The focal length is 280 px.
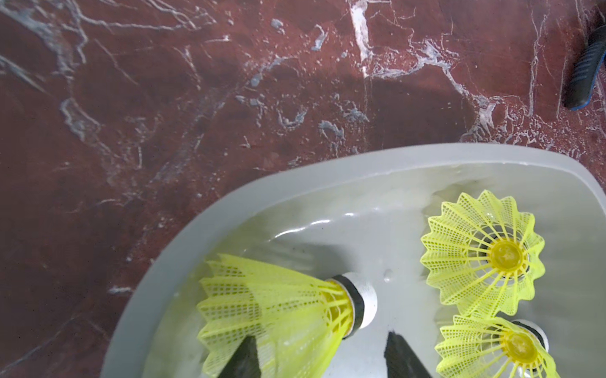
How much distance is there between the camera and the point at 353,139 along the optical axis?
0.17 m

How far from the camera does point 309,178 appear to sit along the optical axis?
0.300 ft

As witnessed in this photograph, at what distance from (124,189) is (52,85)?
0.05 meters

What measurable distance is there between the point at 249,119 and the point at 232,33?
43mm

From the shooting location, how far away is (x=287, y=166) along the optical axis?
0.509 feet

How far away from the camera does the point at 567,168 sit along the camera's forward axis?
143 millimetres

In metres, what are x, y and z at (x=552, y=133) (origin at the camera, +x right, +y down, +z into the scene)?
(0.229, -0.048, 0.245)

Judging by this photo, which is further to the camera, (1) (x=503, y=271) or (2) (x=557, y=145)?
(2) (x=557, y=145)

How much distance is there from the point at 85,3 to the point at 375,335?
0.21 metres

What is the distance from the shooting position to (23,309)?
0.378 feet

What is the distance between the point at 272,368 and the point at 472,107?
0.705ft

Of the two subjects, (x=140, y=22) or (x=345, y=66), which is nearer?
(x=140, y=22)

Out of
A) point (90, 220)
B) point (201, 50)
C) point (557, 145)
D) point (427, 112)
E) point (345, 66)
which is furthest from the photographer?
point (557, 145)

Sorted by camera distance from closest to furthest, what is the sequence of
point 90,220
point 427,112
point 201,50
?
1. point 90,220
2. point 201,50
3. point 427,112

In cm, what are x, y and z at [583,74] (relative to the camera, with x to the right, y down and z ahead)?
(26.4, -10.1, 24.9)

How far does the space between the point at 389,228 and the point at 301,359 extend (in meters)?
0.09

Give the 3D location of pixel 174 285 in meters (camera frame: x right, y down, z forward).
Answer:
(-0.033, 0.023, 0.076)

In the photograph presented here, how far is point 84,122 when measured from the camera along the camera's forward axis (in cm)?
12.7

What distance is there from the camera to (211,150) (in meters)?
0.14

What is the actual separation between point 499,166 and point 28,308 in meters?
0.20

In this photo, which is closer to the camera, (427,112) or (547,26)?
(427,112)

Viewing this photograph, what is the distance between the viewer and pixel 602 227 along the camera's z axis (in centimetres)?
15.6

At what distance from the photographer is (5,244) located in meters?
0.12
